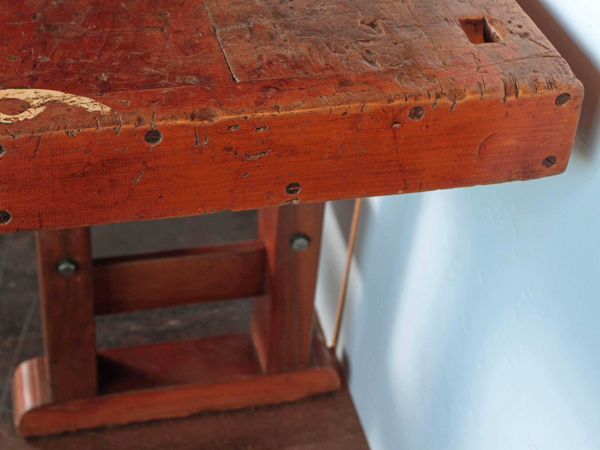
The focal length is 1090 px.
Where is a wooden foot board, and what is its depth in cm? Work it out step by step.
Pixel: (169, 384)
Endpoints: (15, 403), (331, 365)
Apparent span = sqrt((331 - 15)**2 + (403 - 365)**2) = 318 px
Actual span ~ 47.6 cm
Depth = focal length * actual span / apparent span = 1090 * 47.6 / 318 = 163.2 cm
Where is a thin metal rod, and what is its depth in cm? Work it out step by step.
Pixel: (346, 271)
Endpoints: (333, 347), (358, 198)
Apparent span = sqrt((358 - 333)**2 + (347 - 198)**2) = 151 px
Actual span ~ 22.5 cm
Depth = focal length * actual span / apparent span = 1090 * 22.5 / 151 = 162.4 cm
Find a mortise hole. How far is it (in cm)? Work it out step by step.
Pixel: (479, 30)
Endpoints: (460, 19), (501, 41)
Apparent span = sqrt((501 - 460)**2 + (41 - 19)**2) = 47 px
Actual span ~ 4.7 cm
Depth = focal length * actual span / apparent span = 1090 * 4.7 / 47 = 109.0 cm
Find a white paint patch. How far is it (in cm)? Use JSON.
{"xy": [35, 103], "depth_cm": 100.4}
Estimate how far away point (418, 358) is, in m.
1.391
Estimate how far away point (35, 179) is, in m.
1.003
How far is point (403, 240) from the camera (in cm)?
142.1
